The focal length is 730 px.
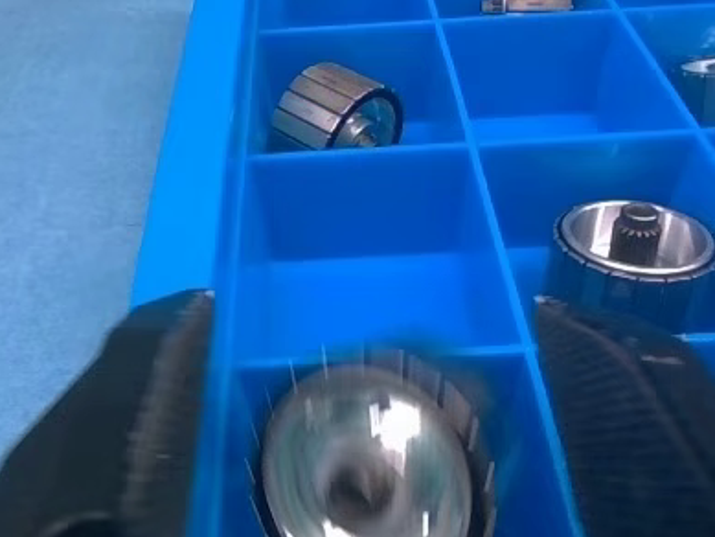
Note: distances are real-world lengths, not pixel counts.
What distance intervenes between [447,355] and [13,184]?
155 millimetres

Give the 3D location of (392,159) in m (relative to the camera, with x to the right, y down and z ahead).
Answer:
(0.008, -0.025, 0.164)

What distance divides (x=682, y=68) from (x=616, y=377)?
0.152 meters

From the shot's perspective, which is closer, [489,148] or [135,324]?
[135,324]

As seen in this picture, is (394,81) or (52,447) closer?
(52,447)

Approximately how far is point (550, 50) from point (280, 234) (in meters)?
0.094

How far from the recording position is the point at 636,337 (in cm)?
8.5

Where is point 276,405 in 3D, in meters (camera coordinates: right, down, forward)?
(-0.012, 0.020, 0.109)

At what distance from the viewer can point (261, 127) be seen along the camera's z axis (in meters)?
0.186

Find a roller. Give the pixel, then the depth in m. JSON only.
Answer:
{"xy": [368, 484], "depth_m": 0.106}

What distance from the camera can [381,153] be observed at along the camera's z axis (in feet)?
0.536

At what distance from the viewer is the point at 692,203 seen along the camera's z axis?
0.169m

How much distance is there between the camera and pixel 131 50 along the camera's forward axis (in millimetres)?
265

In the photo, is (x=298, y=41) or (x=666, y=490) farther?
(x=298, y=41)

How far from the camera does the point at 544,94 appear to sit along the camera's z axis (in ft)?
0.700

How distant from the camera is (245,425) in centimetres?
12.0

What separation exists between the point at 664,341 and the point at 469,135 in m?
0.095

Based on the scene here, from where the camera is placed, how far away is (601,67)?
209 mm
